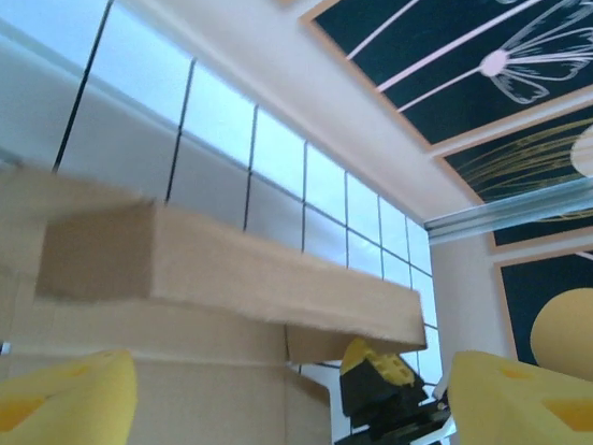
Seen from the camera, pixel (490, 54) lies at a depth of 50.8 centimeters.
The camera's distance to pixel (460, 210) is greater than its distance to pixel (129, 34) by 46.9 centimeters.
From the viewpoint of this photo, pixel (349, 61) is 52.2 centimeters away.
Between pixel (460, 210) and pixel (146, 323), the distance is 70.9 centimeters.
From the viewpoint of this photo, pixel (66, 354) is 29.4 centimeters away.
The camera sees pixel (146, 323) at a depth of 34.6 centimeters.
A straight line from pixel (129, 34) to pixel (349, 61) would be 25.7 centimeters long.
